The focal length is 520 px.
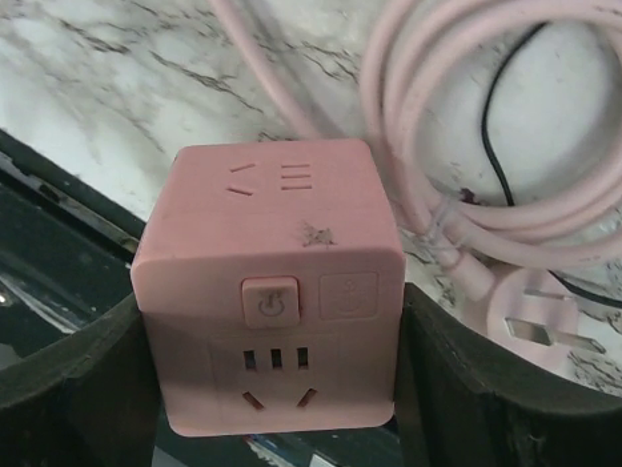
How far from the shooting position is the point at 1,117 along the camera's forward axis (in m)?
0.236

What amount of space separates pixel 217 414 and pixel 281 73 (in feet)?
0.374

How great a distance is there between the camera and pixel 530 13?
0.458ft

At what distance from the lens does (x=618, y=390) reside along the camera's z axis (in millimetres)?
201

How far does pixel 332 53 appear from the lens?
0.564 feet

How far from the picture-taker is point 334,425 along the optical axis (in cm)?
13.5

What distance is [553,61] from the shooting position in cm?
15.1

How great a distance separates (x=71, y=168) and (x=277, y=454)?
0.186 metres

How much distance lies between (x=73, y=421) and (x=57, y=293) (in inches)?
9.02

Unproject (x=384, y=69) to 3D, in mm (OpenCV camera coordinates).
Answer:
(24, -53, 168)

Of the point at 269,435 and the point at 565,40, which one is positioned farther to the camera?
the point at 269,435

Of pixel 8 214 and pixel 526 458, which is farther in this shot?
pixel 8 214

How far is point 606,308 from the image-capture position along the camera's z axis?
18.6 centimetres

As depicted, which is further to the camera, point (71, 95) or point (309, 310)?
point (71, 95)

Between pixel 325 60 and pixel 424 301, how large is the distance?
0.302ft

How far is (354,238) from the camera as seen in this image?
0.367 feet

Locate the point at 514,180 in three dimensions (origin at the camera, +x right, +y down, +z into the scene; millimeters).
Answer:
(68, -18, 173)
